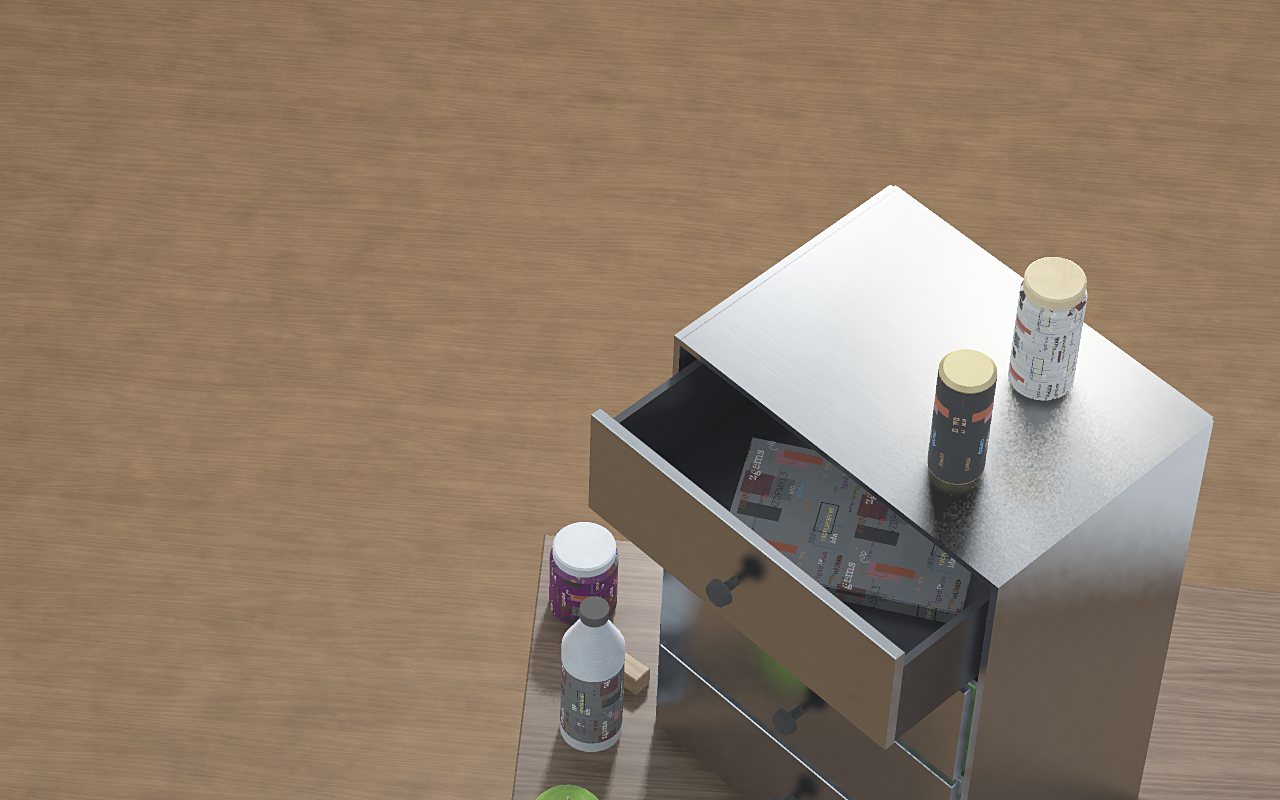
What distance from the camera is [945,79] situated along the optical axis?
6.16 meters

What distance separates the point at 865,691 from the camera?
366.3 cm

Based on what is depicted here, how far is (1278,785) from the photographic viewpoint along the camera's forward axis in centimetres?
423.5

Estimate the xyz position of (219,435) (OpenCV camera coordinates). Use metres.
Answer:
(-0.584, 0.049, 5.650)

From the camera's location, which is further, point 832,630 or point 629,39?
point 629,39

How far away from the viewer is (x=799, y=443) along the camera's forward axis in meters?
3.93

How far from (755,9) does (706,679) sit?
2.31 m

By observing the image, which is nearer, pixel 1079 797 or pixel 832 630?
pixel 832 630

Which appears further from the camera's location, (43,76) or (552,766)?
(43,76)

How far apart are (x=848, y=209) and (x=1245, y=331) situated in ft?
1.99

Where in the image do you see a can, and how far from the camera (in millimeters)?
(962, 416), 3640 millimeters

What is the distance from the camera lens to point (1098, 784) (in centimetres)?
411.1

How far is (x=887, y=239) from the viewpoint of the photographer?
12.858 ft

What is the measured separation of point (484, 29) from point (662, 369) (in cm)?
74.3

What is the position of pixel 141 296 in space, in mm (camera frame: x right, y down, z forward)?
(-714, -148, 5820)

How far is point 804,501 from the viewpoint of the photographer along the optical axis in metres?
3.86

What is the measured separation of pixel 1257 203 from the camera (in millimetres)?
6004

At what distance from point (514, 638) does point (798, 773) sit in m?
1.39
